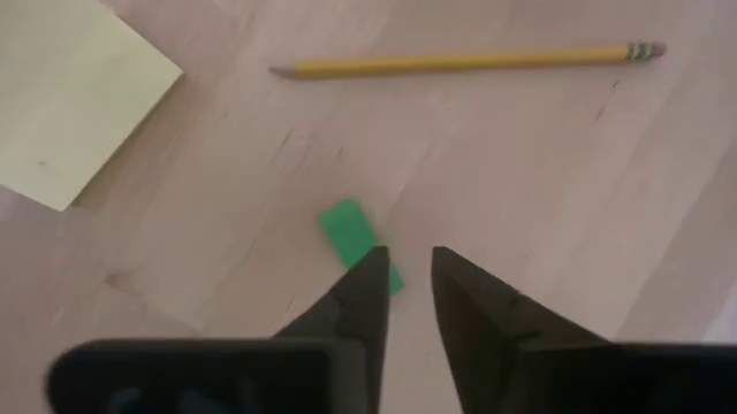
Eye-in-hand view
Which is nearest the camera out of pixel x=464, y=63 and pixel x=54, y=129?
[A] pixel x=464, y=63
[B] pixel x=54, y=129
B
Work out how far the yellow pencil near x=460, y=60 is from the camera's viewpoint.
[A] 11.2 centimeters
[B] 4.8 centimeters
[C] 17.0 centimeters
[D] 7.4 centimeters
C
Find the distance between the small green eraser near x=351, y=235 and the camera.
[A] 10.7 centimeters
[B] 17.1 centimeters
B
I'd like the distance from the camera to pixel x=650, y=100.
[A] 9.6 centimeters
[B] 18.8 centimeters
[C] 36.7 centimeters
B
